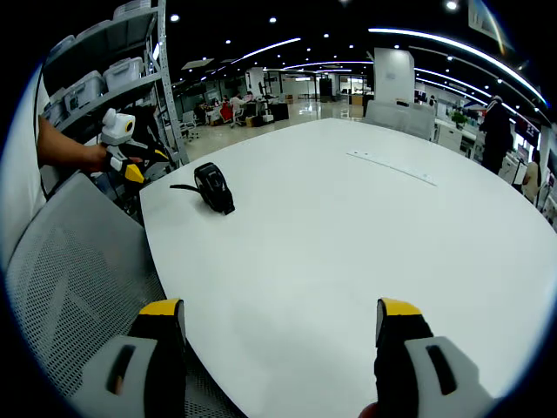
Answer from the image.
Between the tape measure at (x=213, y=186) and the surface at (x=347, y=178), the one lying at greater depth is the surface at (x=347, y=178).
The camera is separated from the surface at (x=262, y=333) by 16.7 centimetres.
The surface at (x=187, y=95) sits 461.6 centimetres from the camera.
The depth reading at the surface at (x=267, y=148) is 61.7 centimetres.
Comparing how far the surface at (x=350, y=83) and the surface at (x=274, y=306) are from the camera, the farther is the surface at (x=350, y=83).
